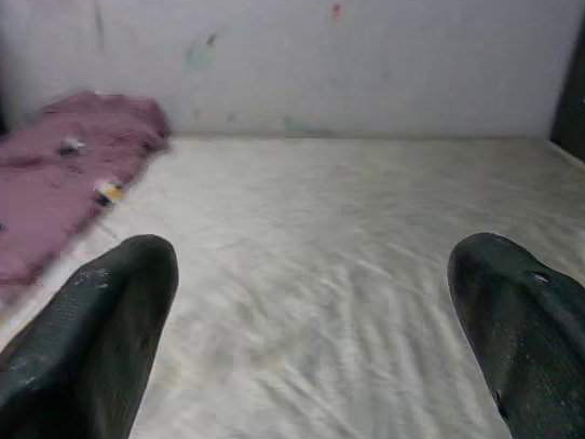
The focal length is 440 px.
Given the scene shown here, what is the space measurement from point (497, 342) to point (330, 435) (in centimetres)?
45.0

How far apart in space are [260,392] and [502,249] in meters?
0.501

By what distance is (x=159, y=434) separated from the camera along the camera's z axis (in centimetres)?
47.8

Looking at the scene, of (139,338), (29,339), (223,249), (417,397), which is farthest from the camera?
(223,249)

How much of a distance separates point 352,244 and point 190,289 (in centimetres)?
31.2

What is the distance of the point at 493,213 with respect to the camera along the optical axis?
94.4 centimetres

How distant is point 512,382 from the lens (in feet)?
0.255

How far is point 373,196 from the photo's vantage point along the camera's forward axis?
101.9 centimetres

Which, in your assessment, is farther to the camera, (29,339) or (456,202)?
(456,202)

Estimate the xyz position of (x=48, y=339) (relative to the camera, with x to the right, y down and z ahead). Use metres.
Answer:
(-0.034, 0.017, 0.060)

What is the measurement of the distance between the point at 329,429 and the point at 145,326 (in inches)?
18.07

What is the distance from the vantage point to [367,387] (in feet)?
1.760

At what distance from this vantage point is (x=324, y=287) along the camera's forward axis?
71.8 cm

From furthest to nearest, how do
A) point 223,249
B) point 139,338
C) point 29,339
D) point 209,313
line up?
point 223,249 > point 209,313 > point 139,338 > point 29,339

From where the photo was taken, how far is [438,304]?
0.678 m

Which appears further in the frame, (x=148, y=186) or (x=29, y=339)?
(x=148, y=186)

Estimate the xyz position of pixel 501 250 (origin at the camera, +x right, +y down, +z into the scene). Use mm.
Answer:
(38, 6, 80)

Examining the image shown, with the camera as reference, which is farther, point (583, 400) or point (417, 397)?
point (417, 397)

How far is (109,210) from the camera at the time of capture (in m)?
0.960

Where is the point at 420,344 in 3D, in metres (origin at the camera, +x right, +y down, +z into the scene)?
(0.175, 0.172, 0.602)

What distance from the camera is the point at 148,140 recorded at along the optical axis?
4.102 ft

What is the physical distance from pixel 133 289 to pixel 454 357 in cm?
58.6

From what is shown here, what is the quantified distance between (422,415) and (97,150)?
1039mm
